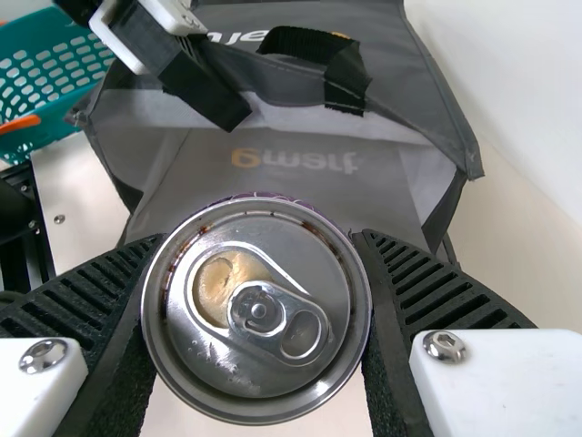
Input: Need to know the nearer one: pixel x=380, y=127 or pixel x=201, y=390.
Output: Pixel x=201, y=390.
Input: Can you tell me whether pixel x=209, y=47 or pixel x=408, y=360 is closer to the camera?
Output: Pixel x=408, y=360.
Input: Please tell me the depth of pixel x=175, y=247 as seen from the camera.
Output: ~3.5 in.
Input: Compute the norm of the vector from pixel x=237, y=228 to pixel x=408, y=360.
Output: ~1.9 in.
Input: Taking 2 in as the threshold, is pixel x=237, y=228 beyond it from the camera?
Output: Yes.
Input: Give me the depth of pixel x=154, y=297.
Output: ~3.4 in.
